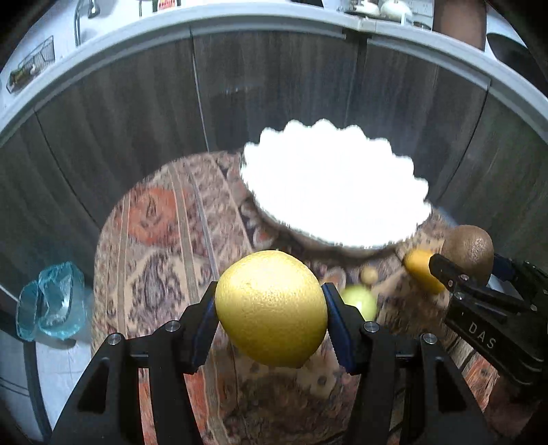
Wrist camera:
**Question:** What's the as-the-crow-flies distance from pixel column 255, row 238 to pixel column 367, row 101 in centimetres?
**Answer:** Approx. 51.8 cm

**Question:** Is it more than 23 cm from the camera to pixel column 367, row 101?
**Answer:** Yes

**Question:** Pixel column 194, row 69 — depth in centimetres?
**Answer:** Approx. 32.5 cm

